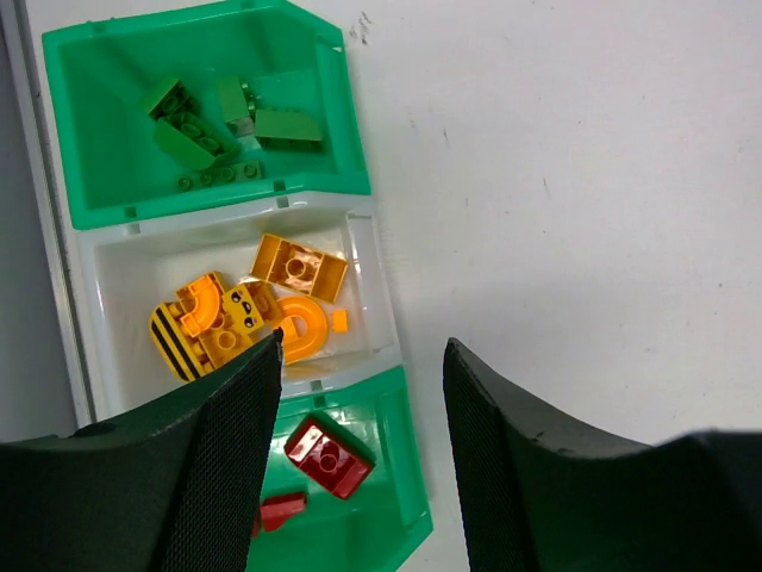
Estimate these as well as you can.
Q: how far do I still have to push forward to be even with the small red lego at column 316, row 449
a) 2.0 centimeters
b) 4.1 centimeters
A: b)
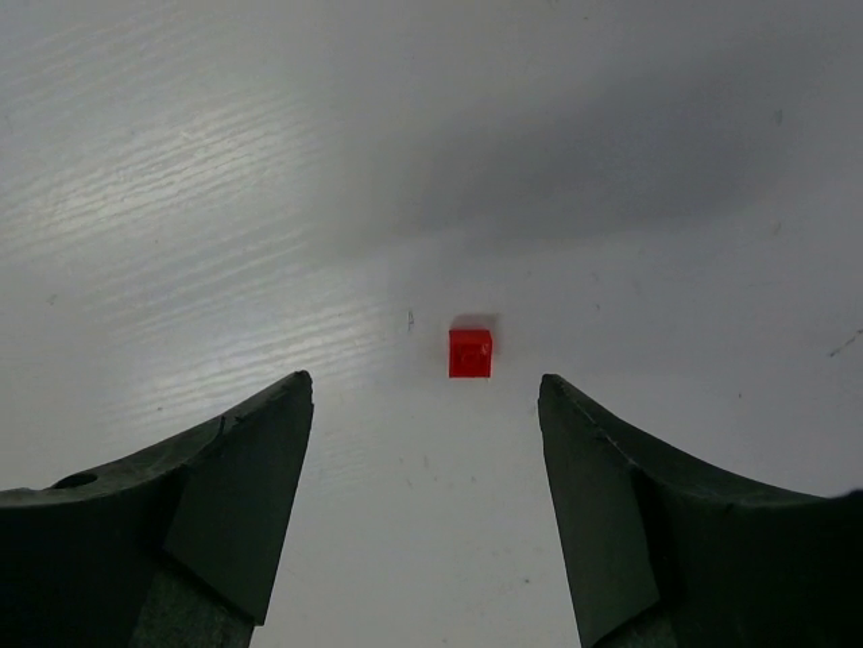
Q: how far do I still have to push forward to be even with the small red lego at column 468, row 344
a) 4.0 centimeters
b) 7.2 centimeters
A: a)
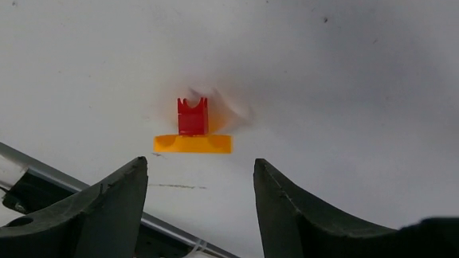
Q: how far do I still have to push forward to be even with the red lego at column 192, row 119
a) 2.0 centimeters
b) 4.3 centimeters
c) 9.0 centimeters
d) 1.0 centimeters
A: b)
